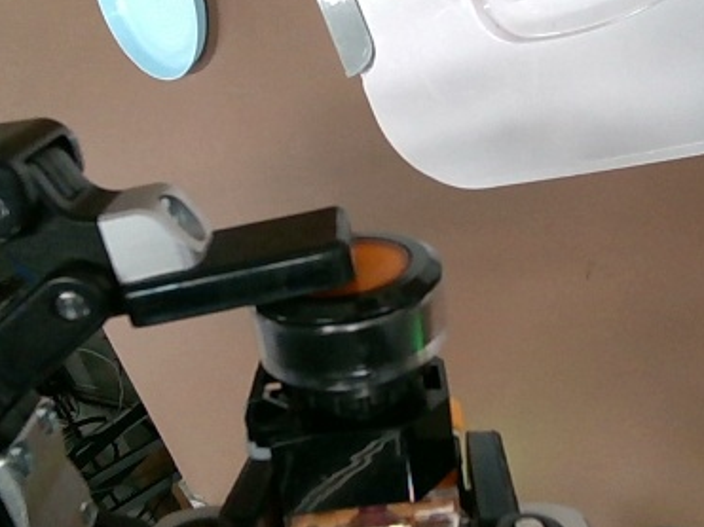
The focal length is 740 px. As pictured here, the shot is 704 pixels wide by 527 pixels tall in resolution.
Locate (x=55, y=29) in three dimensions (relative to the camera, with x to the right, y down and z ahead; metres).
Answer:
(-0.396, -0.316, 1.003)

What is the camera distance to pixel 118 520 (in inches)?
7.80

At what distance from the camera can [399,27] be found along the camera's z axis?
0.410 m

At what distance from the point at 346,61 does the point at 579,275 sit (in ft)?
0.894

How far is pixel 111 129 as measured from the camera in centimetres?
103.0

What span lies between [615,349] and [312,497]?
51.2 cm

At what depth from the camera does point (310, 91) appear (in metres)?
0.713

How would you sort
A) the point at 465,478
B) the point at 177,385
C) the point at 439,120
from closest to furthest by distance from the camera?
the point at 465,478, the point at 439,120, the point at 177,385

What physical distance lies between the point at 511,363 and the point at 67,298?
0.576 m

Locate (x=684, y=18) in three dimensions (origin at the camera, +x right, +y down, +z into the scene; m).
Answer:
(0.147, -0.109, 0.304)

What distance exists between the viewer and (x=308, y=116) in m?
0.730

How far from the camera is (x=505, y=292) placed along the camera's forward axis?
0.656 m

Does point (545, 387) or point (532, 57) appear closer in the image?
point (532, 57)

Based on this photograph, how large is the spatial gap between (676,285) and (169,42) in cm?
59.3

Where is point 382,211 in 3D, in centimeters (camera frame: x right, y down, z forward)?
(3.1, -5.2, 71.9)

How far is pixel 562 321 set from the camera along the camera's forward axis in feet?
2.050

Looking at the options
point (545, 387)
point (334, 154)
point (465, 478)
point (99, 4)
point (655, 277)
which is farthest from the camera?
point (99, 4)

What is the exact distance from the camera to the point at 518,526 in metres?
0.118

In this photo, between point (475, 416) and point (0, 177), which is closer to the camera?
point (0, 177)

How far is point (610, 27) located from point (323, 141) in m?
0.430

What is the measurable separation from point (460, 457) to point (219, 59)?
2.337 ft

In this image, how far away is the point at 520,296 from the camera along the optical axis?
0.644 meters

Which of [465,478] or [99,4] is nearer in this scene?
[465,478]
